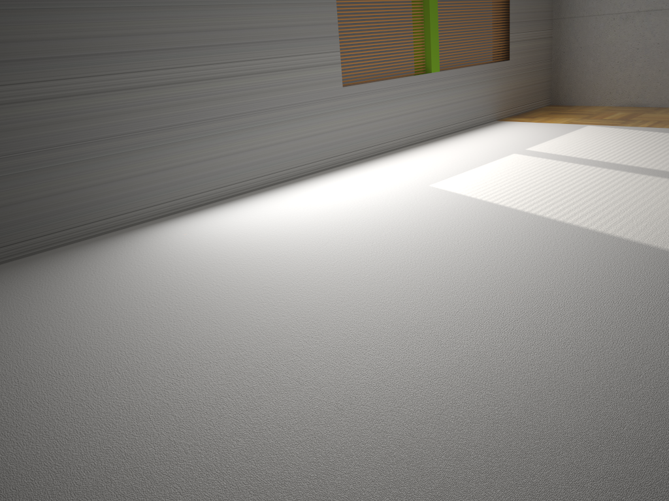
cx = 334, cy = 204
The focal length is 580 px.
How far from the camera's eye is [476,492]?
1.36m

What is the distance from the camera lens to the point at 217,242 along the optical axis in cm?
328

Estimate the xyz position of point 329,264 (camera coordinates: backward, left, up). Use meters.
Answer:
(-2.83, 0.02, -0.29)

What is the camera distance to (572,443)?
1.49 metres

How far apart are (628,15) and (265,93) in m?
4.81

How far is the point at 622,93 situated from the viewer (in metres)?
6.99

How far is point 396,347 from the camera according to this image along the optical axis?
2025mm

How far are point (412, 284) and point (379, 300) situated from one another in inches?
8.2

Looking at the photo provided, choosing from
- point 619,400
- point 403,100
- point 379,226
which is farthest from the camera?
point 403,100

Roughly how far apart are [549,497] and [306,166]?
3.62 metres

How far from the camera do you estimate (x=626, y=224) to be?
9.94 ft

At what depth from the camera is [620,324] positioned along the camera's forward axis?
6.73ft

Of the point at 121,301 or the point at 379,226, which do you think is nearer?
the point at 121,301

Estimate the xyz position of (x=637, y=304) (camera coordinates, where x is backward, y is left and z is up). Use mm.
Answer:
(-2185, -1146, -379)

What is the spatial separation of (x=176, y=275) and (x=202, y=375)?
3.24 ft

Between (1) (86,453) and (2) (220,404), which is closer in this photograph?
(1) (86,453)

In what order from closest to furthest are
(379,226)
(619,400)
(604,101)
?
(619,400) < (379,226) < (604,101)

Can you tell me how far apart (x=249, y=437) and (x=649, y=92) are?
677 cm

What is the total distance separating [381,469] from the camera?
146cm

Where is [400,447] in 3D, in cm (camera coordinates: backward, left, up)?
(-153, -17, -65)

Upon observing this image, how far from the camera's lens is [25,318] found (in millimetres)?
2507

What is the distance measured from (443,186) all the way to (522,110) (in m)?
3.57

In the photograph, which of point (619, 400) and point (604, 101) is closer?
point (619, 400)
